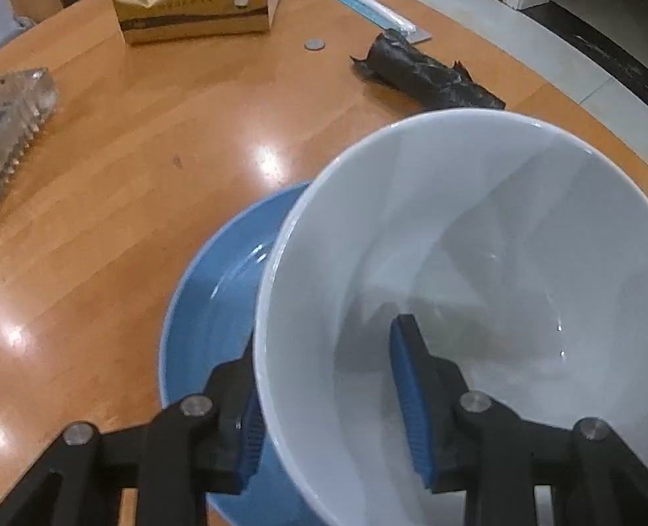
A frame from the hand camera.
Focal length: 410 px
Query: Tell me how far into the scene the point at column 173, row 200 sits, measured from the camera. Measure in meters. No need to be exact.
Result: 0.26m
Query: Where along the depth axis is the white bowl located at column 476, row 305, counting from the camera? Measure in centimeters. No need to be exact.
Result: 14cm
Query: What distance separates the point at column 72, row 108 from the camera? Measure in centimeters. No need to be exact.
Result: 30cm
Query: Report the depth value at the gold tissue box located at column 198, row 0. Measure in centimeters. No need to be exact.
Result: 30cm
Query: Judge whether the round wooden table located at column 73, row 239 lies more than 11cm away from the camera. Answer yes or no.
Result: yes
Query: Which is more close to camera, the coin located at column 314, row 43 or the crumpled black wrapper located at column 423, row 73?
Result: the crumpled black wrapper
